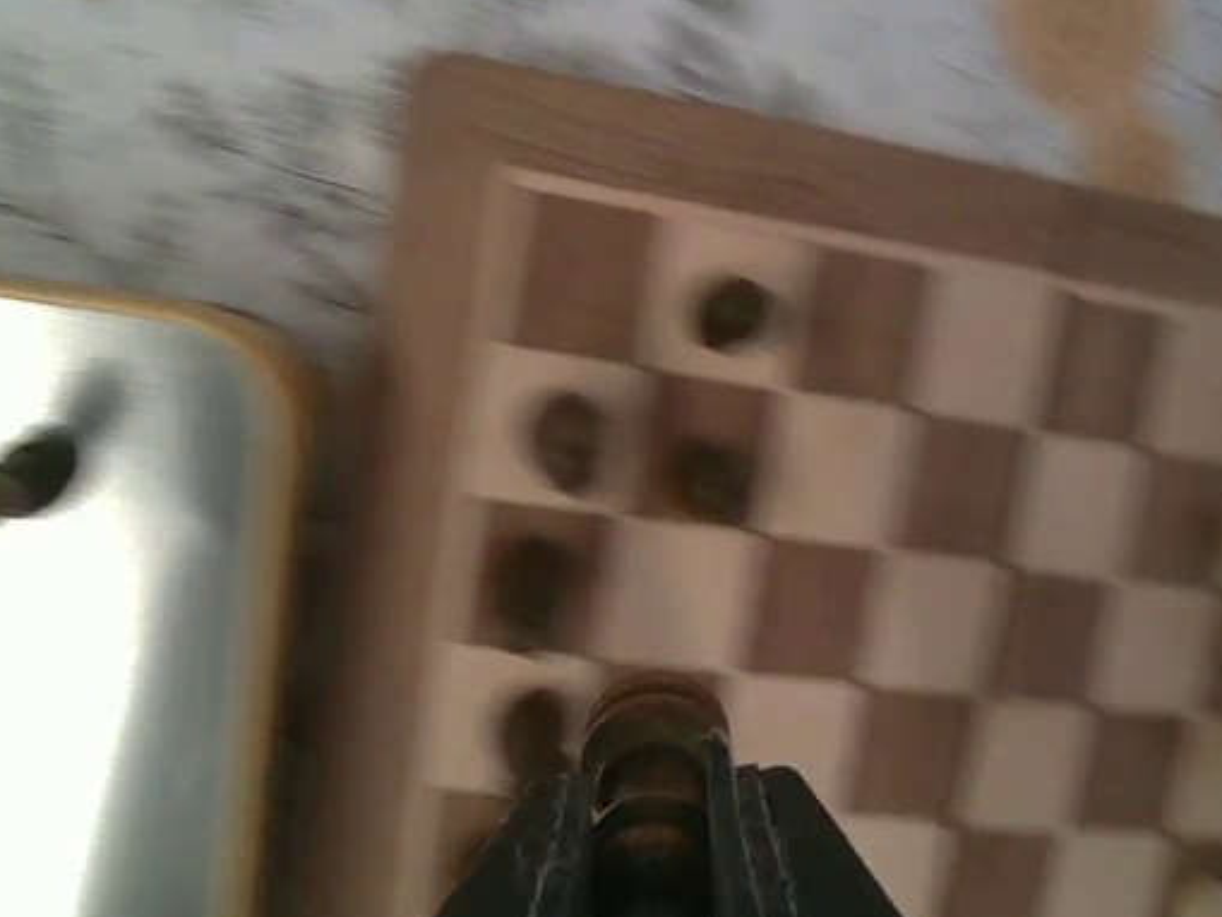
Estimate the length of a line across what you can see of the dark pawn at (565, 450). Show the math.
Actual size ≈ 1.9 cm
Edges: (563, 490), (570, 394)
Size in pixels = sqrt((570 - 563)^2 + (490 - 394)^2) = 96 px
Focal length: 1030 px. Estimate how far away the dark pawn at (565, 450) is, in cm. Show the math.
Distance = focal length * actual size / size in pixels = 1030 * 1.9 / 96 = 20.4 cm
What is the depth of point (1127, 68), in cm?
24.9
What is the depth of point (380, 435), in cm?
20.2
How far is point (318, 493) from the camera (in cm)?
21.5
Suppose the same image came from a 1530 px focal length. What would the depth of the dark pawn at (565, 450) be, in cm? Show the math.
Distance = focal length * actual size / size in pixels = 1530 * 1.9 / 96 = 30.3 cm
